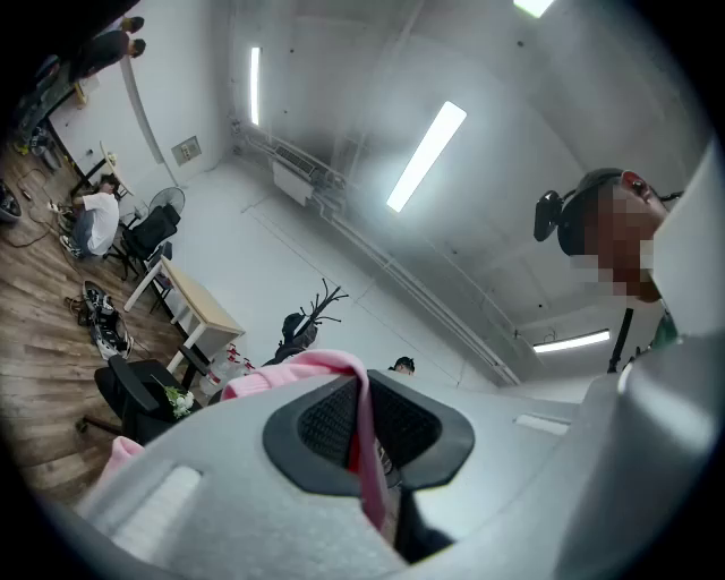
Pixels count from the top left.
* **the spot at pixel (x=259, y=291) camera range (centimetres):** 232
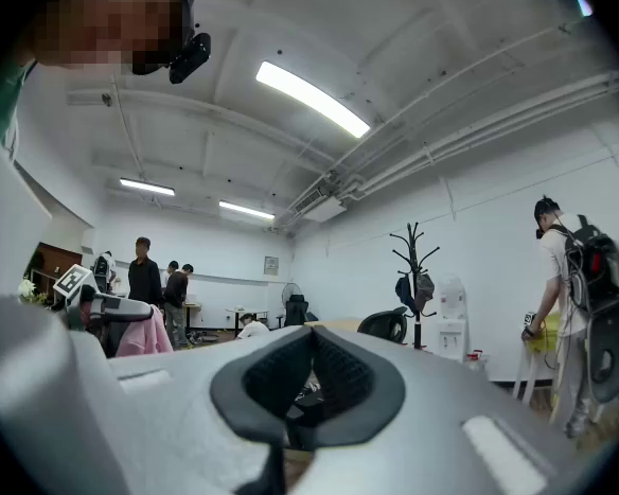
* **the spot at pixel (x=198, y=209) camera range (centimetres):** 364
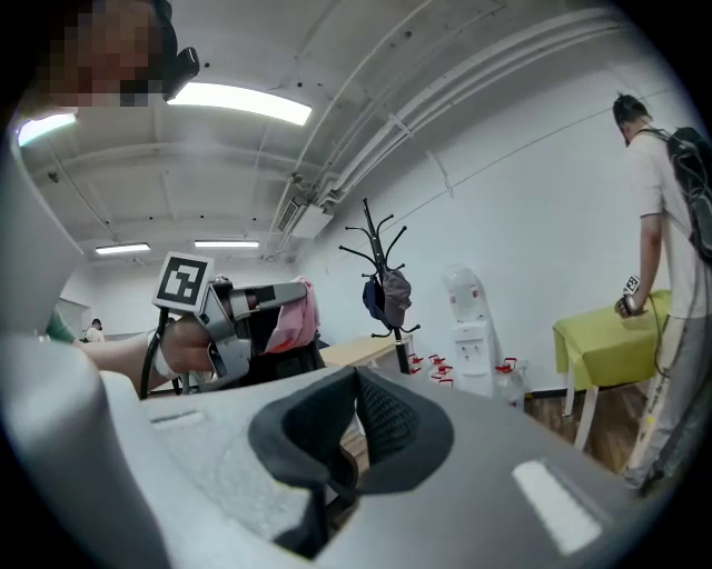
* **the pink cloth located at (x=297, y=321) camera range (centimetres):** 23
